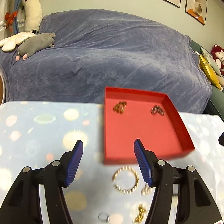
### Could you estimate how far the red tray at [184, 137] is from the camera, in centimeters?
26.5 centimeters.

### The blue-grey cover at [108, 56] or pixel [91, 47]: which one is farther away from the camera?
Pixel [91, 47].

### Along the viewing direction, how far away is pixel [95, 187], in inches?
7.1 inches.

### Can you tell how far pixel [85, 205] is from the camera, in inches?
5.8 inches.

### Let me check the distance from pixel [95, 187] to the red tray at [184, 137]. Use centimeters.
27.6 centimeters.

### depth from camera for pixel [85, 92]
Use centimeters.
78.7 centimeters.

